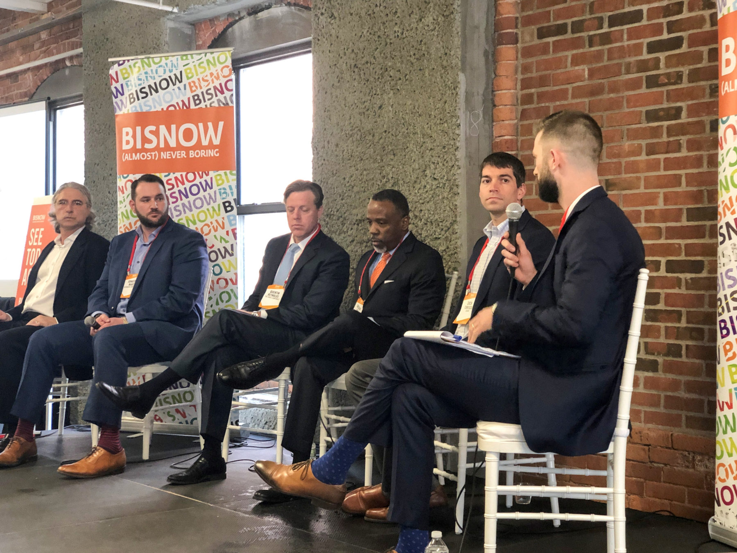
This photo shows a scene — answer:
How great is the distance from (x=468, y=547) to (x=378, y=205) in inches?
60.2

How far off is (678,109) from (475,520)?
1.72 meters

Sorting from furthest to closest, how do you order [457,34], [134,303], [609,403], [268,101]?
[268,101] > [134,303] > [457,34] > [609,403]

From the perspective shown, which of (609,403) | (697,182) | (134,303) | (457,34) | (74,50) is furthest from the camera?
(74,50)

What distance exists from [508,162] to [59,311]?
9.21ft

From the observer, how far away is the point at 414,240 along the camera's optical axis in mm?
3385

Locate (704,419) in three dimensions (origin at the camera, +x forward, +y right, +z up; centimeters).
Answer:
(283, 123, -53)

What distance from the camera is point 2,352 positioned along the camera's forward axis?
4.18 m

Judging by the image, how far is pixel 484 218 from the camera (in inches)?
137

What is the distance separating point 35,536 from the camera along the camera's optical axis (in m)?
2.63

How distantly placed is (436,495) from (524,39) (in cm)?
198

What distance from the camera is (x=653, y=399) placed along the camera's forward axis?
117 inches

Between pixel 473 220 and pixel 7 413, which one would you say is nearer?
pixel 473 220

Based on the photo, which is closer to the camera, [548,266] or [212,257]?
[548,266]

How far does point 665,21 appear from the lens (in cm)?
296

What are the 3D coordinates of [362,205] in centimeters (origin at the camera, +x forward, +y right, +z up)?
(395, -3, 36)

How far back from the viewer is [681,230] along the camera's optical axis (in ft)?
9.55

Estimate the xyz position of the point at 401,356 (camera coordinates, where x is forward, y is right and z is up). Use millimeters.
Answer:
(2213, 94, -231)

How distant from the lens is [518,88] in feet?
11.2

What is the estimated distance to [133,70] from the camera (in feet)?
15.3

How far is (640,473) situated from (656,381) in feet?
1.21

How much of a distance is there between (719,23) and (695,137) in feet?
1.54

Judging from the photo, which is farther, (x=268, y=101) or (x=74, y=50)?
(x=74, y=50)
